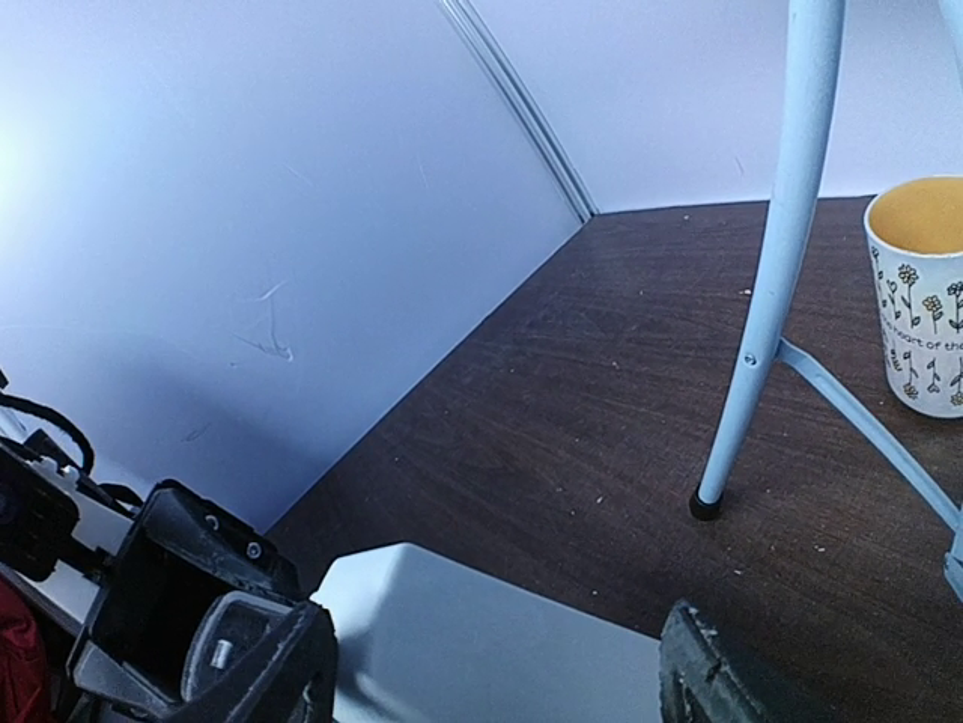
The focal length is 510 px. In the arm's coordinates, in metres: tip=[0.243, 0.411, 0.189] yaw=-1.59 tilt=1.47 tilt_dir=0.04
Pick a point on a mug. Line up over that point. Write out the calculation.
Mug: at (914, 222)
Where the gripper would land: (548, 668)
Error right in the image ≈ 0.238 m
Error up in the image ≈ 0.179 m
Image right, in the arm's axes = (cos(yaw), sin(yaw)) = (cos(-1.59), sin(-1.59)) = (-0.019, -1.000)
Image up, in the arm's axes = (-sin(yaw), cos(yaw)) = (1.000, -0.019)
Move = error right · image right + error up · image up = 0.238 · (-0.019, -1.000) + 0.179 · (1.000, -0.019) = (0.174, -0.241) m
New position = tip + move = (0.243, 0.411) + (0.174, -0.241) = (0.417, 0.170) m
Length of the move = √(0.174² + (-0.241)²) = 0.297 m
Lined up before the move (within 0.02 m)? 0.297 ≥ 0.02, so no
